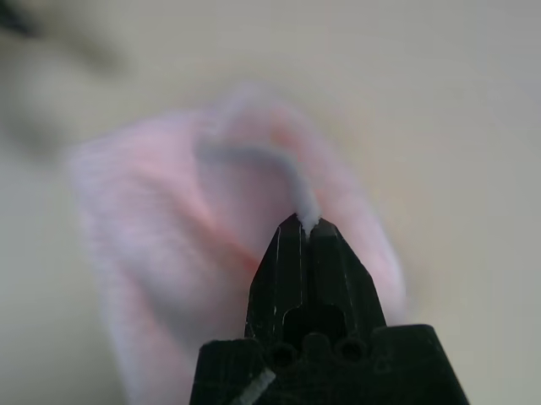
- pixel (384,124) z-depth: 213 mm
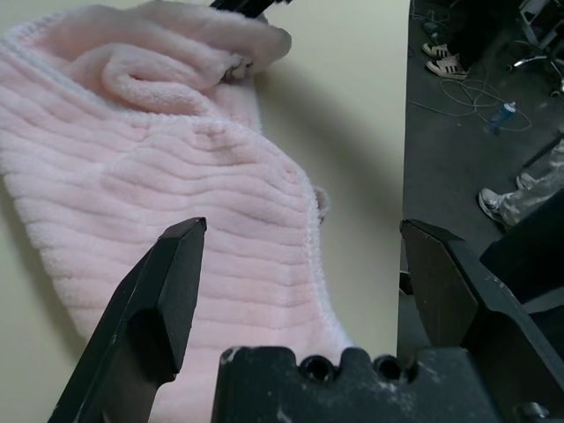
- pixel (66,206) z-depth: 184 mm
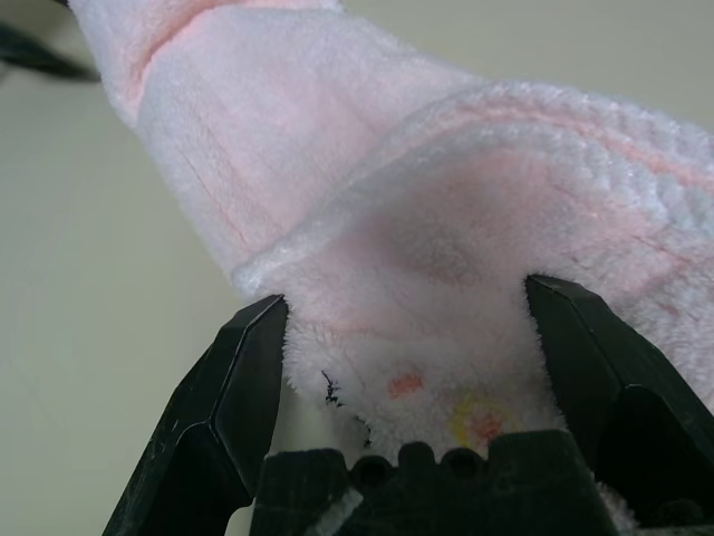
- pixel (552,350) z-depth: 104 mm
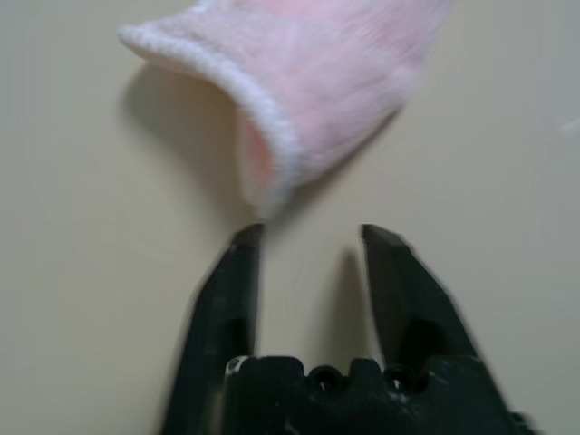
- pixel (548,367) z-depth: 106 mm
